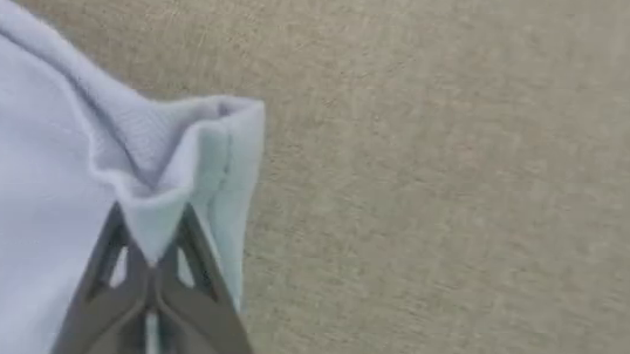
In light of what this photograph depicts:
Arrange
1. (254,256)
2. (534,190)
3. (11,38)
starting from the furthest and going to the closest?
(534,190)
(254,256)
(11,38)

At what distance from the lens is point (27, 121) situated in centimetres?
14.7

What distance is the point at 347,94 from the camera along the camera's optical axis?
0.204 m

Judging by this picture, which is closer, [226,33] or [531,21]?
[226,33]

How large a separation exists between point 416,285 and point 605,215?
76mm

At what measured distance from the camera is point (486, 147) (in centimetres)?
22.1

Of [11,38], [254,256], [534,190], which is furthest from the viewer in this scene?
[534,190]

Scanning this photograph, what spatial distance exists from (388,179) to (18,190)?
119 millimetres

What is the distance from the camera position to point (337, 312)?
19.5 centimetres

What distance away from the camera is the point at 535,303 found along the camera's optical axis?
0.221 m

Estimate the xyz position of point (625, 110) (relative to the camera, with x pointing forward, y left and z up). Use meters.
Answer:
(0.243, -0.109, 0.025)

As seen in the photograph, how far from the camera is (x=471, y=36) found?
22.4 cm

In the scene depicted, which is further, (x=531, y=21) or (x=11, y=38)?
(x=531, y=21)

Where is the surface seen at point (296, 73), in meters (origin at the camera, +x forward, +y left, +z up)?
(0.198, 0.006, 0.035)

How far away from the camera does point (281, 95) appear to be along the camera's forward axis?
196 millimetres

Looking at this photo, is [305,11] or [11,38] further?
[305,11]

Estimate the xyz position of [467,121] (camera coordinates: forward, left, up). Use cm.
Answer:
(21.9, -5.0, 2.0)

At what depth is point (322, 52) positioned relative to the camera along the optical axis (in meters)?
0.203

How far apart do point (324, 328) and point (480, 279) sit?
0.056 meters

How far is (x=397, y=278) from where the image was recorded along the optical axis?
20.4 cm

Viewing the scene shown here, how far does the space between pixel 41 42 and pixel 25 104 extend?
1.8cm

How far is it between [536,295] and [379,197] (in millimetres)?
63

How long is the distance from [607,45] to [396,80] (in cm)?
8.6
